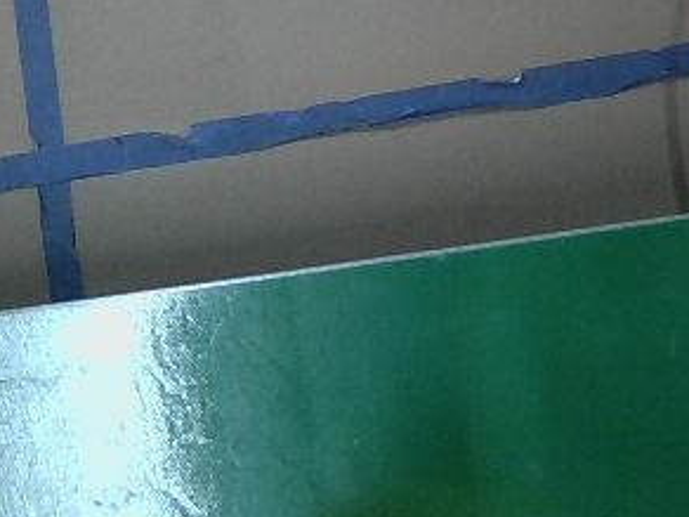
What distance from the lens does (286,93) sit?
0.297 meters

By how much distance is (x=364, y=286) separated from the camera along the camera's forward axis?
0.217 metres

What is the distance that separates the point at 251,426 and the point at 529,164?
0.106m

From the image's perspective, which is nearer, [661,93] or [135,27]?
[661,93]

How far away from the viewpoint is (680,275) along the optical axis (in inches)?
7.95

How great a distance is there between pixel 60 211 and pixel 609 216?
0.497 ft

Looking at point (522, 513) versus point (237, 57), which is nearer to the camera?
point (522, 513)

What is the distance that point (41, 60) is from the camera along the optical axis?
31.5cm

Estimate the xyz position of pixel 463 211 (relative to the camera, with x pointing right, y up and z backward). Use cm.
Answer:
(3.1, 1.2, -28.4)

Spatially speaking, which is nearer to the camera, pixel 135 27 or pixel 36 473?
pixel 36 473

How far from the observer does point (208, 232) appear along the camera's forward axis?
302 mm

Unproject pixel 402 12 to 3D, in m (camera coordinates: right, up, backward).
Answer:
(0.015, 0.064, -0.289)

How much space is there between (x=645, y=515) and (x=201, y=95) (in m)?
0.167

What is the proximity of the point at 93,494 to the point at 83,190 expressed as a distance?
0.108 m

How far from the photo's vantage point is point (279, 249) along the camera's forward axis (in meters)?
0.296

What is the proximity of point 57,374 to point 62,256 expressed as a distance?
84 millimetres

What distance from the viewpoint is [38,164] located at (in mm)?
315

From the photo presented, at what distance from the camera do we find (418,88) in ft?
0.943

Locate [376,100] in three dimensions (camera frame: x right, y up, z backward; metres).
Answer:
(0.009, 0.041, -0.290)

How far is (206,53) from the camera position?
0.303 meters

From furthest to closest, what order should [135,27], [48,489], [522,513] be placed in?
1. [135,27]
2. [48,489]
3. [522,513]

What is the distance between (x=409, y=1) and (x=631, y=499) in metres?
0.146

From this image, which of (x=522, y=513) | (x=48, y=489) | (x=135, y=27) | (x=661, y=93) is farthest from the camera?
(x=135, y=27)
